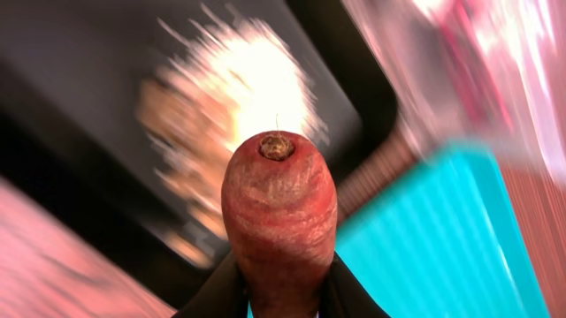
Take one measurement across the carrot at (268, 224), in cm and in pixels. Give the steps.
Actual size: about 2.7 cm
Endpoints: (225, 224), (335, 224)
Apparent size = 335 - 225 = 110 px
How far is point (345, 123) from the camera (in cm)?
22.3
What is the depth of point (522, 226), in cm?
31.4
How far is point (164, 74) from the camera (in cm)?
17.7
